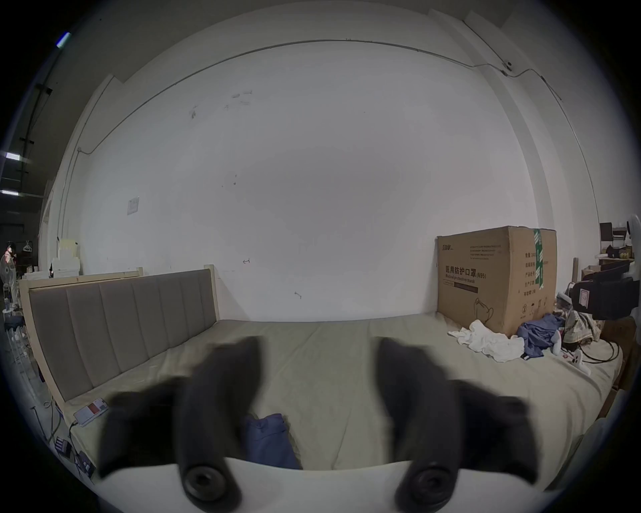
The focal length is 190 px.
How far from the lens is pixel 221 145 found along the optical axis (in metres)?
1.183

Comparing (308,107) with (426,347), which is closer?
(426,347)

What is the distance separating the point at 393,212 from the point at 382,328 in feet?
2.317

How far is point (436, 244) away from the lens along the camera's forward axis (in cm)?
111.5

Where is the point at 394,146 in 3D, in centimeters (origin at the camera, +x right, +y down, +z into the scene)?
(51.9, -77.8, 111.6)

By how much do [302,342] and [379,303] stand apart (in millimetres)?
565

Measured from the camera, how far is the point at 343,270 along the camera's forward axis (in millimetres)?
1152

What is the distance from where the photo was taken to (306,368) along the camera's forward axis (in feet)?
1.983

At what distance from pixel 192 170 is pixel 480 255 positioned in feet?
6.492

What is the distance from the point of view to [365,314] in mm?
1146

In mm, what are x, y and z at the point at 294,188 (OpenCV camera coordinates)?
(-166, -444, 1159)

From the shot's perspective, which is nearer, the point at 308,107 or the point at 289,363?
the point at 289,363

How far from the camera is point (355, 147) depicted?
1133 millimetres

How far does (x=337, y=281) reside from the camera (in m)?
1.154

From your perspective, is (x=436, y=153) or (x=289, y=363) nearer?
(x=289, y=363)

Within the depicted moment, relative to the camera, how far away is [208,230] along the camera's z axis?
1.193 m

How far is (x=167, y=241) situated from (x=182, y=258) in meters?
0.227

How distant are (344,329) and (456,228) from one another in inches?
40.20

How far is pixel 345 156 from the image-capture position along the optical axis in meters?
1.138

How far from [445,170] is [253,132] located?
1.449 meters

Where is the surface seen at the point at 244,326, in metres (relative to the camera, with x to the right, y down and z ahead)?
(-0.464, 0.422, 1.059)
